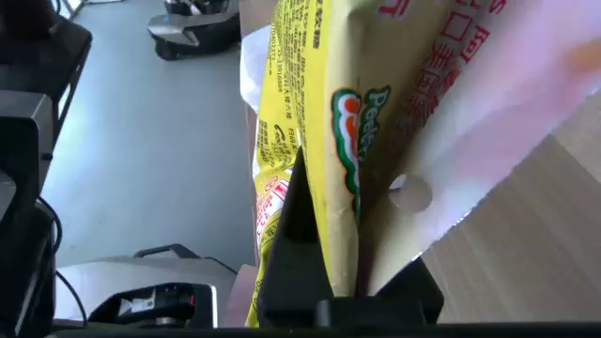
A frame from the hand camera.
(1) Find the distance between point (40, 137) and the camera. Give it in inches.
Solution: 14.7 inches
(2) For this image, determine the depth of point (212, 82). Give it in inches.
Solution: 70.7 inches
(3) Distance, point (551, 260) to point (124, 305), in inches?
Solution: 36.7 inches
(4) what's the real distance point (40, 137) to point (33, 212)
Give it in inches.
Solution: 3.7 inches
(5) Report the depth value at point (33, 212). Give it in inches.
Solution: 14.8 inches
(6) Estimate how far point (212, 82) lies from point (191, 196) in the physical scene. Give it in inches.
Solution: 32.1 inches
